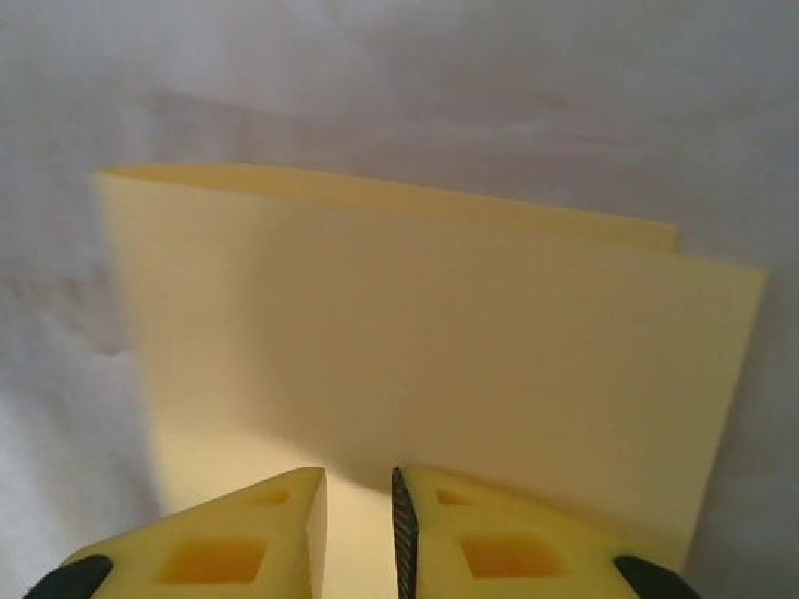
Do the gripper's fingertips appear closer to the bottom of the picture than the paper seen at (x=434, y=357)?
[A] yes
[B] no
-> A
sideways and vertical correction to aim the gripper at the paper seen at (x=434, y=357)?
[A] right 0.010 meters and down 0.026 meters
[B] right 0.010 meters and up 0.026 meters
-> B
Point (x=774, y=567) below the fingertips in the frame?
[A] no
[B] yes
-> B
